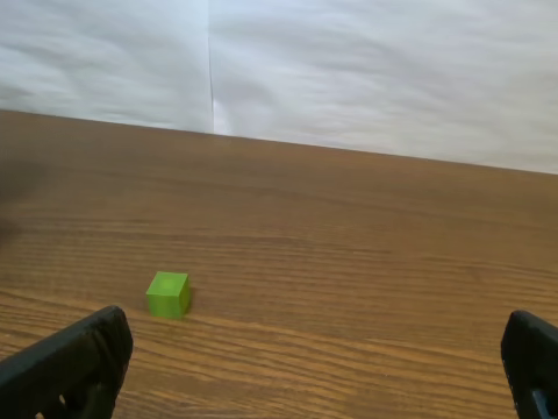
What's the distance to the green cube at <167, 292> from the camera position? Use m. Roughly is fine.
0.31 meters
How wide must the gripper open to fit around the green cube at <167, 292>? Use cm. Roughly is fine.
3 centimeters
